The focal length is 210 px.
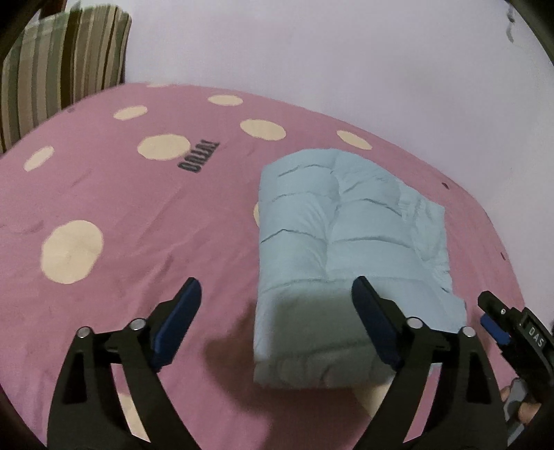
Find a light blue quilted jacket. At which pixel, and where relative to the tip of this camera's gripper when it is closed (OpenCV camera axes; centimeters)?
(346, 249), offset (6.1, -1.4, 4.7)

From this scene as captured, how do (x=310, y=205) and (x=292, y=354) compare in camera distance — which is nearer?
(x=292, y=354)

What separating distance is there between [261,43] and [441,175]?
814 millimetres

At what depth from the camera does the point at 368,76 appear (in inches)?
21.01

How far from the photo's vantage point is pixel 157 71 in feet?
2.098

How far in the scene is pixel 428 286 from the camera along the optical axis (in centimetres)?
16.3

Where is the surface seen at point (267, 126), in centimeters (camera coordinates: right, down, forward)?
(-2.2, -23.5, 47.2)

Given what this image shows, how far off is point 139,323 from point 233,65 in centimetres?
82.7

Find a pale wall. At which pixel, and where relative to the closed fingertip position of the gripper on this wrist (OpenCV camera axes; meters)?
(346, 52), offset (0.228, -0.597, 0.366)

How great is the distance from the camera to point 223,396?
12.5cm

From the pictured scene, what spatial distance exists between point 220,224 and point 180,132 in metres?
0.266

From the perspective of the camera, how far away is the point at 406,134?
2.047 feet

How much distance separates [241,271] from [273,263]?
0.211 feet

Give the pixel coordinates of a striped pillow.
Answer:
(59, 66)

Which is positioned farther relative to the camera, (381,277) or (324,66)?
(324,66)

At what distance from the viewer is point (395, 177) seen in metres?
0.279

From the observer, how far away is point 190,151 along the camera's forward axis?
0.343 m

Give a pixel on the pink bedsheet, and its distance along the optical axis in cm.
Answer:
(139, 215), 22.7 cm

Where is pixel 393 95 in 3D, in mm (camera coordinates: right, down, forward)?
(399, -445, 548)

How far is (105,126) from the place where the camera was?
1.170ft

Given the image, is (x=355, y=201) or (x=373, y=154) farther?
(x=373, y=154)
